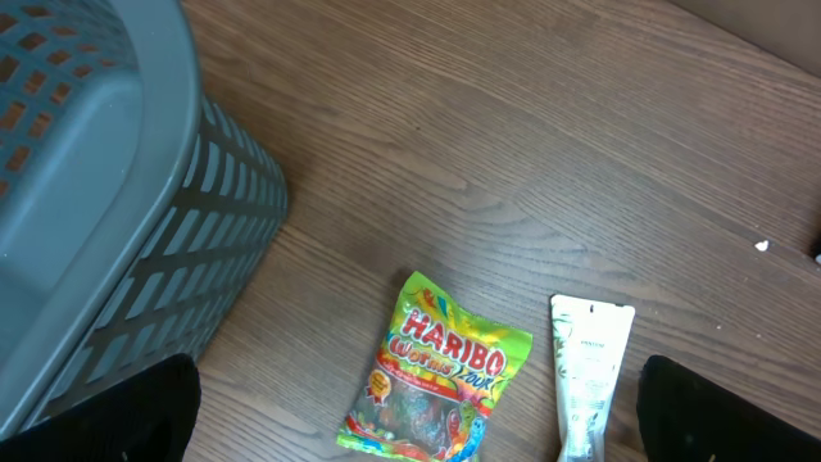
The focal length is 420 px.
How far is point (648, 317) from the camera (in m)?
0.40
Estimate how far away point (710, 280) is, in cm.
40.0
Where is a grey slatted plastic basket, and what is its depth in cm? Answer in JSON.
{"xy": [144, 203], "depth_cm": 15.3}
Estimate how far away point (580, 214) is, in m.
0.41
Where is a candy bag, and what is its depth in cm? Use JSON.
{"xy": [452, 357], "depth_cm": 37.0}
